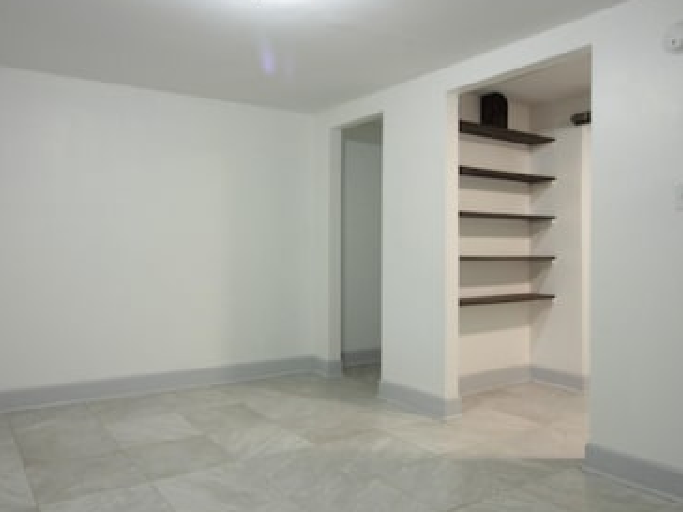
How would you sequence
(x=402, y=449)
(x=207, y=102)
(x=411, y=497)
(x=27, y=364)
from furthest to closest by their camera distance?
1. (x=207, y=102)
2. (x=27, y=364)
3. (x=402, y=449)
4. (x=411, y=497)

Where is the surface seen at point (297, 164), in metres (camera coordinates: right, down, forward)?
(-0.45, -0.90, 5.24)

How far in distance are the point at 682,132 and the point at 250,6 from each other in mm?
2251

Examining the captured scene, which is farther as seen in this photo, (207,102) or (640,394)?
(207,102)

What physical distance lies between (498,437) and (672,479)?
102cm

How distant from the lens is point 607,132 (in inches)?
116

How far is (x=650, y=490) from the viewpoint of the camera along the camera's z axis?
9.03 ft

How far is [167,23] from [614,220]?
106 inches

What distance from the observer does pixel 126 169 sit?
428 centimetres

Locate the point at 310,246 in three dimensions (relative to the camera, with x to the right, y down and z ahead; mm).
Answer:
(-325, -93, 5330)

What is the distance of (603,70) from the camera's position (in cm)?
296

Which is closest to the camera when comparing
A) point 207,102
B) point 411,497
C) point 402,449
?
point 411,497

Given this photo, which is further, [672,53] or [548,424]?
[548,424]

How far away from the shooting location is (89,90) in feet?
13.4

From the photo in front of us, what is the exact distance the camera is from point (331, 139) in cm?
509

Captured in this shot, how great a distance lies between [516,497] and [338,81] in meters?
3.11

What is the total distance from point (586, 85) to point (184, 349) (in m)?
4.08

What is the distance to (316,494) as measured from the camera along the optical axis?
8.59ft

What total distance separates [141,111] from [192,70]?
28.8 inches

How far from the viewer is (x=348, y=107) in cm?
483

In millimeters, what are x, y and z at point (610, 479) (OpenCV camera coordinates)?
(1404, 1174, 2896)

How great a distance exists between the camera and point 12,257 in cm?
381
